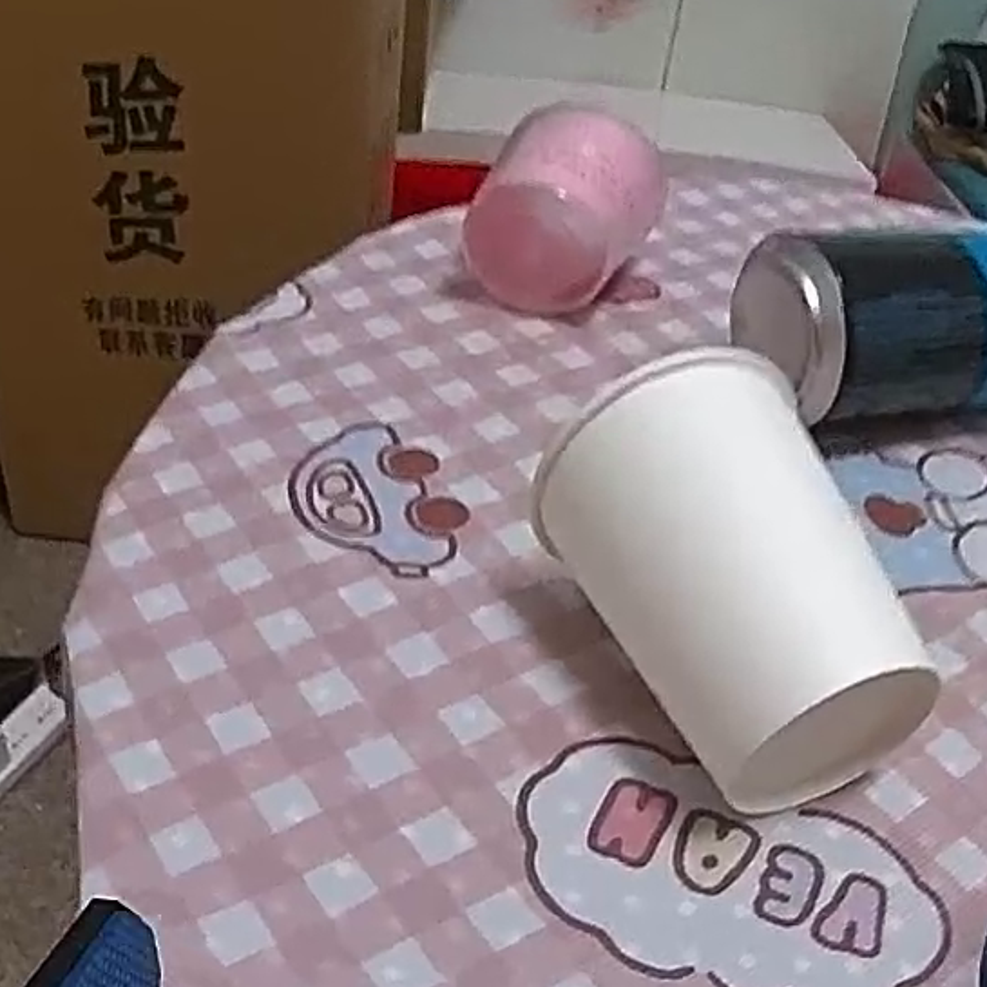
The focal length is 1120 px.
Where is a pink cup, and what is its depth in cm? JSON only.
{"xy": [556, 209], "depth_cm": 37.3}
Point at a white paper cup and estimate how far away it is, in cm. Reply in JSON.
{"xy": [728, 576], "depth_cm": 22.9}
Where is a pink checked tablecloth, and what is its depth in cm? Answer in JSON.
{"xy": [384, 743], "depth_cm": 25.0}
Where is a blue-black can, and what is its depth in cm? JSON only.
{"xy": [910, 326], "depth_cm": 33.2}
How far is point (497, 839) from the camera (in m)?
0.23
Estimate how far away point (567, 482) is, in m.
0.26
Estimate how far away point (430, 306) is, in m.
0.40
